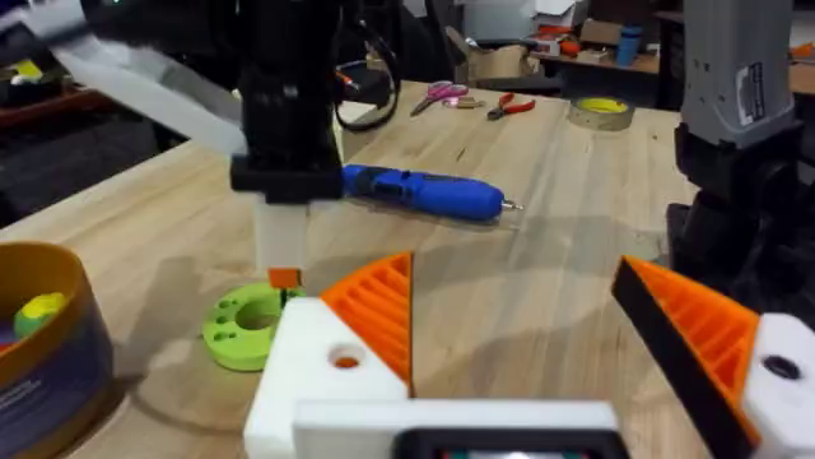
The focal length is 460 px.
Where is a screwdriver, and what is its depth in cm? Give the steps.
Position in the image: (442, 195)
Edge pixels: (429, 211), (434, 175)
Size in pixels = √((434 − 429)² + (211 − 175)²) = 36 px
Actual size ≈ 4.3 cm
Distance from the camera = focal length × actual size / size in pixels = 460 × 4.3 / 36 = 54.9 cm
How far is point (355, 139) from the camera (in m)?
0.70
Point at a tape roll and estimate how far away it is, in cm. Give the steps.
Position in the image: (601, 114)
Edge pixels: (569, 109), (632, 118)
Size in pixels = √((632 − 569)² + (118 − 109)²) = 64 px
Actual size ≈ 10.2 cm
Distance from the camera = focal length × actual size / size in pixels = 460 × 10.2 / 64 = 73.3 cm
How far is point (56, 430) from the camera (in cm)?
28.9
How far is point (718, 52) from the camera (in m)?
0.34
